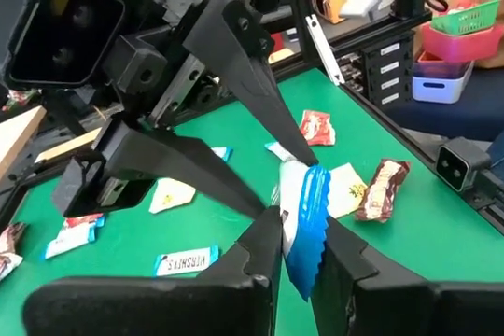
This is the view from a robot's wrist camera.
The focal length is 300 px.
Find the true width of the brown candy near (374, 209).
30 mm

